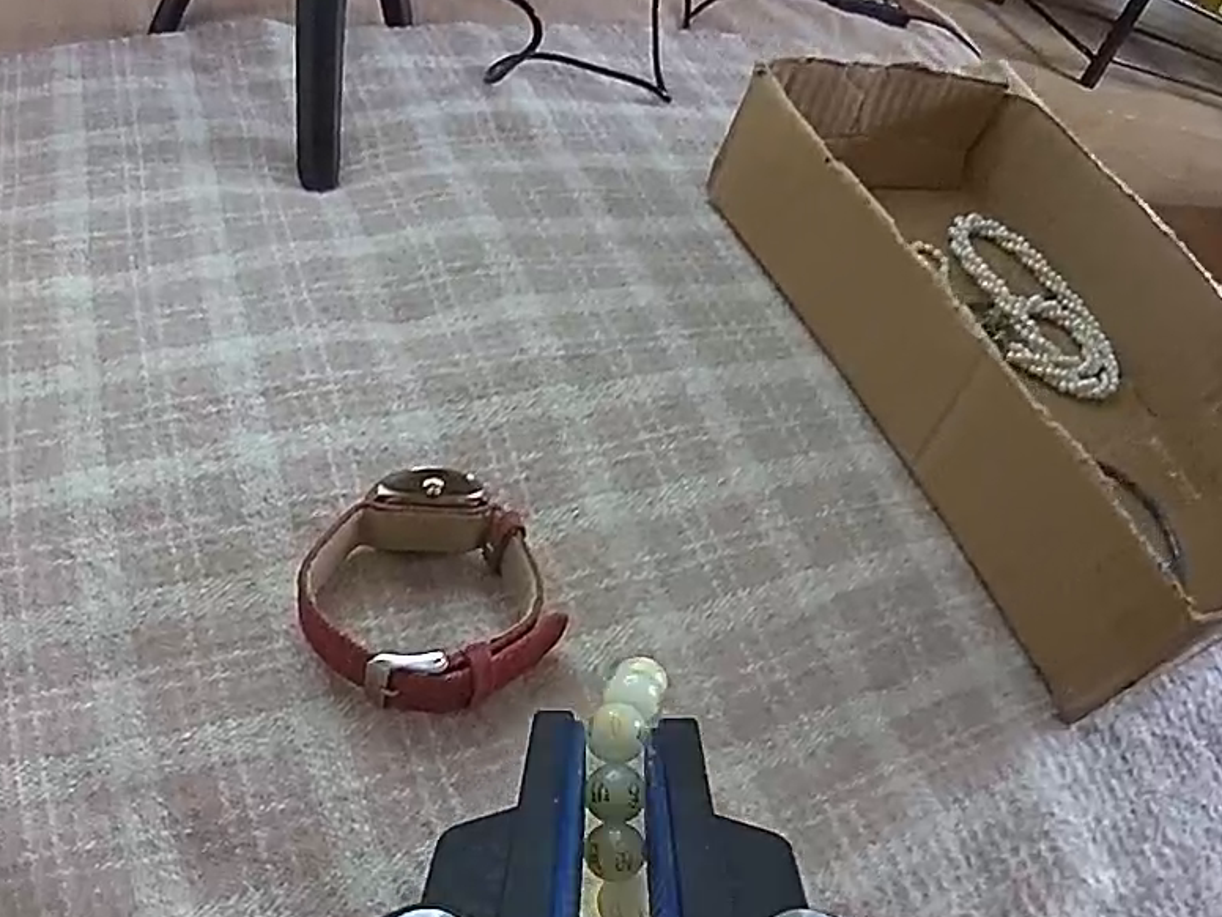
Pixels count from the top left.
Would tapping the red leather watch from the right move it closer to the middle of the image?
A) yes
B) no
B)
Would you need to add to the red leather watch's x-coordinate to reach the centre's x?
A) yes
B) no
A)
